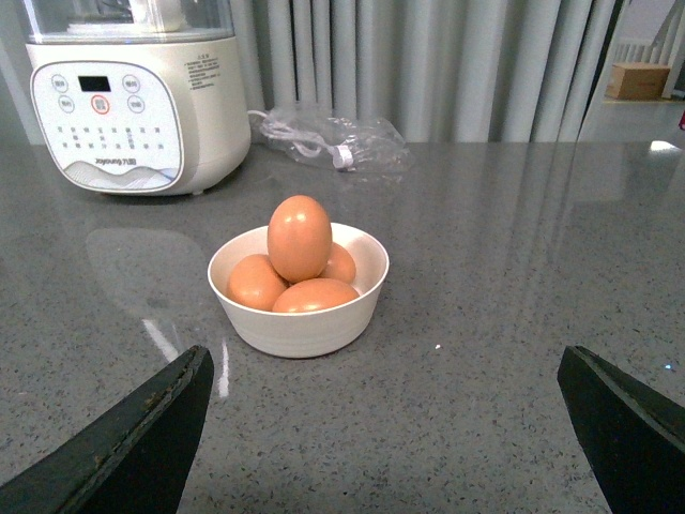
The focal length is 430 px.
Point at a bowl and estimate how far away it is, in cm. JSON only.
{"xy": [360, 312], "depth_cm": 25.7}
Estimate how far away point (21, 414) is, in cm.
23.4
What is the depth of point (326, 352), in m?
0.267
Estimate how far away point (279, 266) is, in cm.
27.0
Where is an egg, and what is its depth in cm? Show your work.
Location: (300, 238)
Edge pixels: (299, 195), (299, 281)
Span in pixels = 281 - 195 = 86 px
Actual span: about 5.4 cm
Depth = focal length * actual span / span in pixels = 430 * 5.4 / 86 = 27.0 cm
